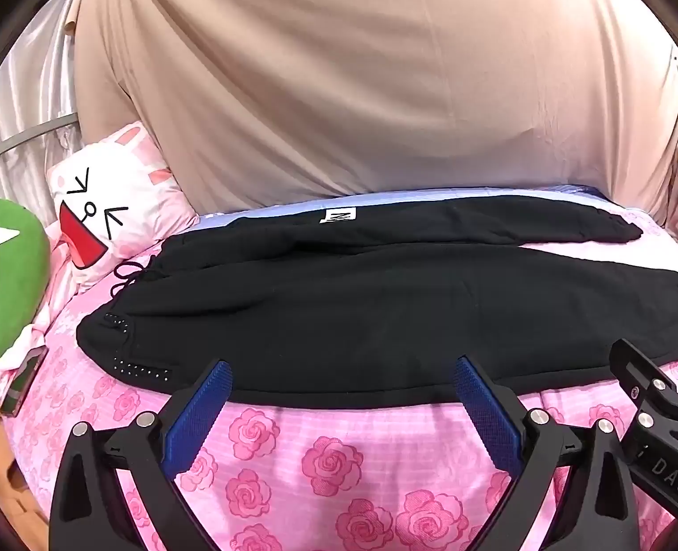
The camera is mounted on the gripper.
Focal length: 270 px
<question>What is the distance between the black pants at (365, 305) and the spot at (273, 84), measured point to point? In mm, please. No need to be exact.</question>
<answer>Straight line: 407 millimetres.</answer>
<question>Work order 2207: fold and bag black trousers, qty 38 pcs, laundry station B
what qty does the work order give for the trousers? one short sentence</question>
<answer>The work order gives a quantity of 38 pcs.</answer>
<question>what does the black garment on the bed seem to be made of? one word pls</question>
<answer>Fabric</answer>
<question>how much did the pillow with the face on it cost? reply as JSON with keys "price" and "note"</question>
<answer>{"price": null, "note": "can't tell the price from the photo"}</answer>
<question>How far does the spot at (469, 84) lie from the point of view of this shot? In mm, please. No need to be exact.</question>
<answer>Roughly 320 millimetres.</answer>
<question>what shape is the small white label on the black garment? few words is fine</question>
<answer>Roughly rectangular</answer>
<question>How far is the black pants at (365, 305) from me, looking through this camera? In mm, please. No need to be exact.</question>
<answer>Maybe 256 millimetres.</answer>
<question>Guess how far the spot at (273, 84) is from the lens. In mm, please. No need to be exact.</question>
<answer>Looks like 385 millimetres.</answer>
